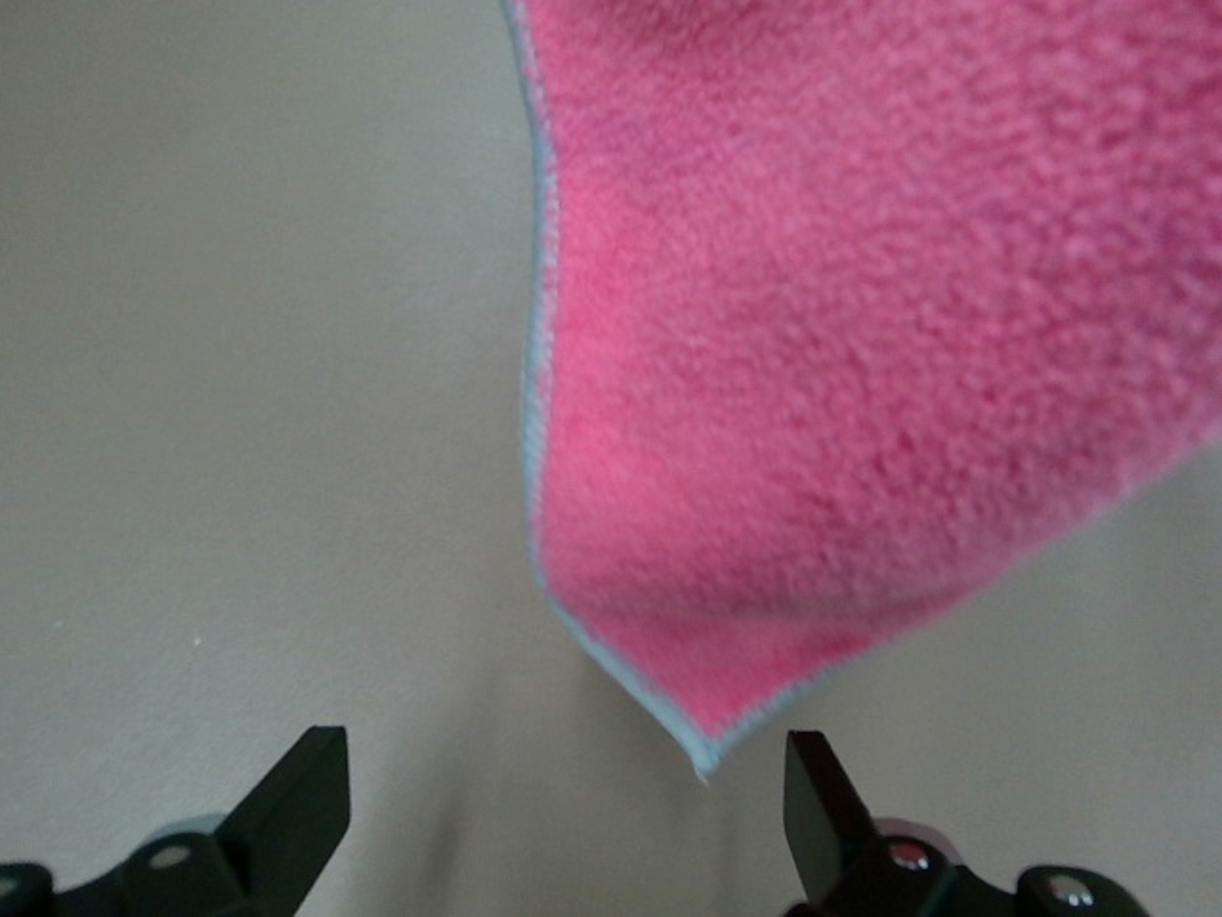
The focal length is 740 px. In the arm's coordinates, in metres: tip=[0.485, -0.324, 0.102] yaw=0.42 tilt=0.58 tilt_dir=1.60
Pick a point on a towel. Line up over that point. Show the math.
Towel: at (841, 325)
Spot straight below the gripper: (519, 771)
Error right in the picture ≈ 0.024 m
Error up in the picture ≈ 0.051 m
Picture right, in the arm's axes = (cos(yaw), sin(yaw)) = (cos(0.42), sin(0.42)) = (0.913, 0.408)
Picture up, in the arm's axes = (-sin(yaw), cos(yaw)) = (-0.408, 0.913)
Move = error right · picture right + error up · picture up = 0.024 · (0.913, 0.408) + 0.051 · (-0.408, 0.913) = (0.001, 0.056) m
Goal = tip + move = (0.485, -0.324) + (0.001, 0.056) = (0.486, -0.268) m
Length of the move = √(0.001² + 0.056²) = 0.056 m
Lined up already (within 0.02 m)? 0.056 ≥ 0.02, so no
